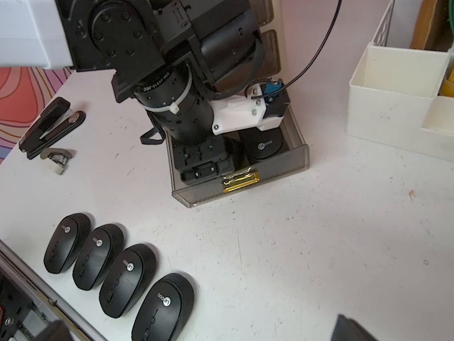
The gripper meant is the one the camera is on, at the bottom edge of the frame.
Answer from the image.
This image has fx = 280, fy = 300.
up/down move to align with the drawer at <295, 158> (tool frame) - down 6.6 cm
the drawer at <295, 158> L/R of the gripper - right
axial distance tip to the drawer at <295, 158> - 29.0 cm
